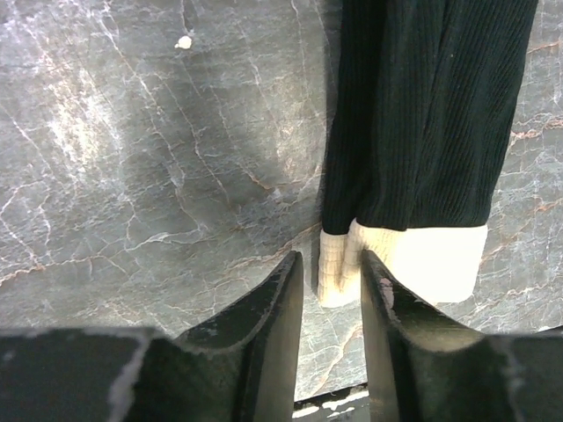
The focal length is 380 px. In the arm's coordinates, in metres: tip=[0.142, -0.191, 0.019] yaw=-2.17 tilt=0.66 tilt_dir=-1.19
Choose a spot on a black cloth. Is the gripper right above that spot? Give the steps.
Black cloth: at (435, 52)
Where the gripper would land: (326, 254)
Error right in the image ≈ 0.037 m
Error up in the image ≈ 0.075 m
Image right, in the arm's axes = (cos(yaw), sin(yaw)) = (cos(-2.17), sin(-2.17)) = (-0.564, -0.826)
Image up, in the arm's axes = (-sin(yaw), cos(yaw)) = (0.826, -0.564)
Move = error right × image right + error up × image up = 0.037 × (-0.564, -0.826) + 0.075 × (0.826, -0.564) = (0.041, -0.073) m
Target = tip + move = (0.142, -0.191) + (0.041, -0.073) = (0.183, -0.264) m
Distance to move = √(0.041² + (-0.073)²) = 0.084 m
Lined up (within 0.02 m)? 0.084 ≥ 0.02, so no
